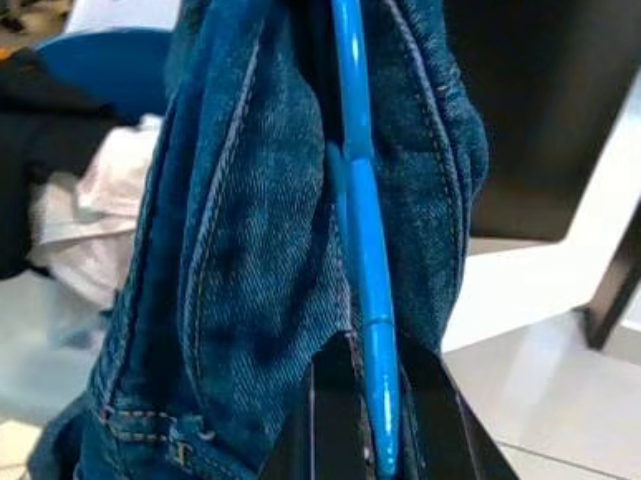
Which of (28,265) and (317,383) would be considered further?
(28,265)

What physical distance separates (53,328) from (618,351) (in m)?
1.011

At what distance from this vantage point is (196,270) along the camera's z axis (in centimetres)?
13.6

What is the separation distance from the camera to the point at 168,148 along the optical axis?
0.151 meters

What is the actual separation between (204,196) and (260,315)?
27 millimetres

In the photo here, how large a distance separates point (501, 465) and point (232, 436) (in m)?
0.074

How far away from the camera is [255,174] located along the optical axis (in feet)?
0.443

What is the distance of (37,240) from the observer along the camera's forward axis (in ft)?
2.284

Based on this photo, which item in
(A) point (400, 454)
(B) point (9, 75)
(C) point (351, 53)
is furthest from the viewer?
(B) point (9, 75)

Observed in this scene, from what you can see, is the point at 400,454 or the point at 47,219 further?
the point at 47,219

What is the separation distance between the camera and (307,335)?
5.32 inches

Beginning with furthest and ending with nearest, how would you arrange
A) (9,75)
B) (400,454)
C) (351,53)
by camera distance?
(9,75) → (351,53) → (400,454)

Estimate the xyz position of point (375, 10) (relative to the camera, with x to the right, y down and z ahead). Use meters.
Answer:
(0.011, -0.046, 0.138)

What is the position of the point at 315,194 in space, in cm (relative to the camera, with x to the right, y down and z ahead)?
(-0.1, -0.9, 13.6)

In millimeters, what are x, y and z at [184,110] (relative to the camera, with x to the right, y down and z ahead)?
(-29, -28, 146)

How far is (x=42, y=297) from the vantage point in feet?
2.650

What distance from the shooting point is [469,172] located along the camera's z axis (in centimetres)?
15.2

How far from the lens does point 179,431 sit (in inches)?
6.01

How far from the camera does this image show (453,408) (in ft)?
0.274

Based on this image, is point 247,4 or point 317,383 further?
point 247,4

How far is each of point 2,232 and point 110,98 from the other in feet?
0.789

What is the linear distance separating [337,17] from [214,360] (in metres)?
0.071

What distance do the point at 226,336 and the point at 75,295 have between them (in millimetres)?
745
